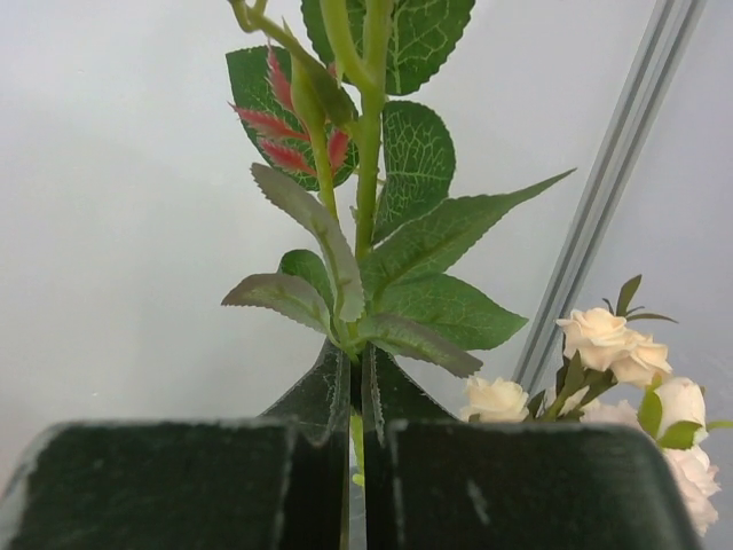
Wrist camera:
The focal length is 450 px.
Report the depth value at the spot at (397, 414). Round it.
Somewhere near 8 cm.
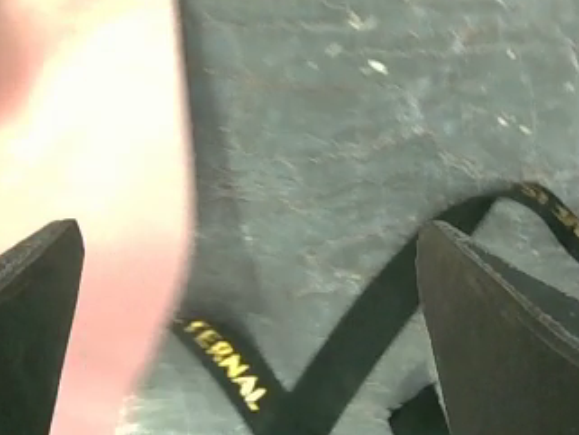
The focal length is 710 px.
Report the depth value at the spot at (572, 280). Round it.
Somewhere near 33 cm.
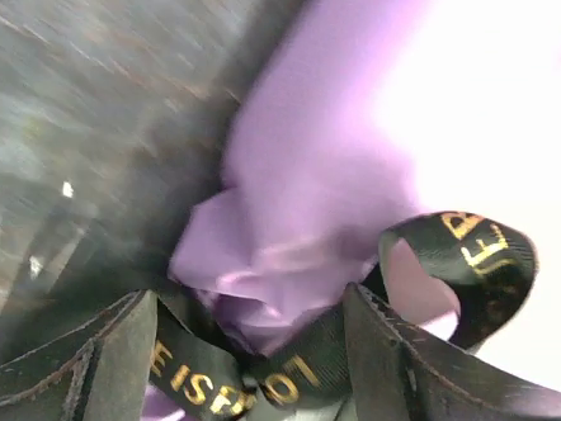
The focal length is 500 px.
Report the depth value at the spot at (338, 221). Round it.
Somewhere near 15 cm.
